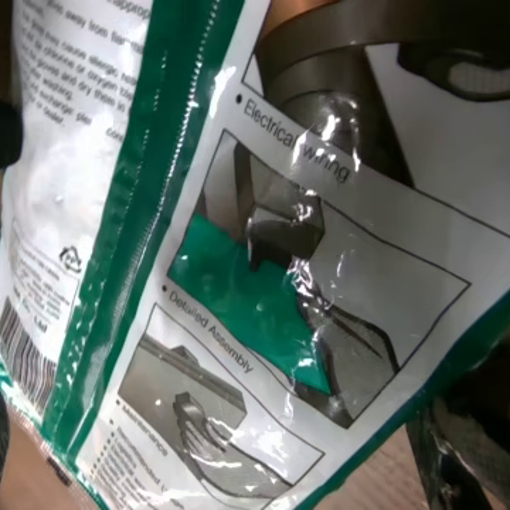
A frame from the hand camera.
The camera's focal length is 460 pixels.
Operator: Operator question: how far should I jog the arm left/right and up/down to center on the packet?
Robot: You'd go 2 cm to the right and 5 cm up.
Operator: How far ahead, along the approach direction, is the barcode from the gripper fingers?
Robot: I'd say 4 cm.
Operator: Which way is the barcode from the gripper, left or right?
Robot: left
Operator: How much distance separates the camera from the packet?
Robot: Around 8 cm.
